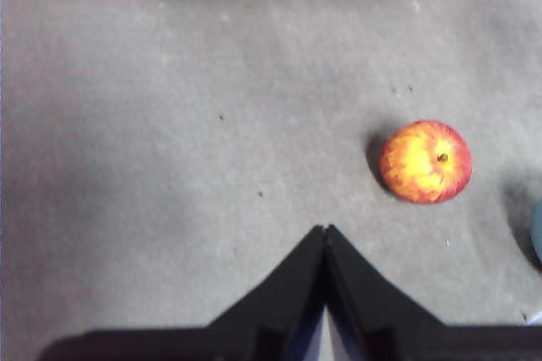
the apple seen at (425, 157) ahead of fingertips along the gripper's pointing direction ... 25.0 centimetres.
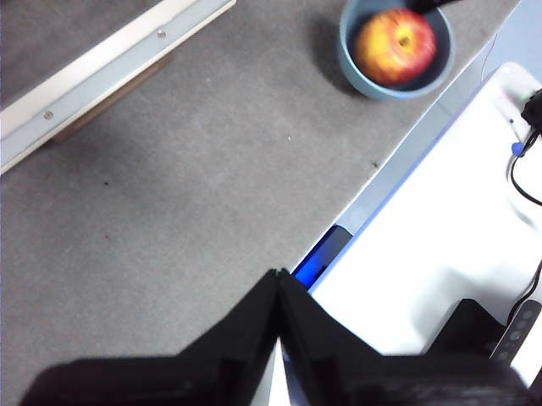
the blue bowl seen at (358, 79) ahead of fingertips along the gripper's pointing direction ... 30.9 centimetres.
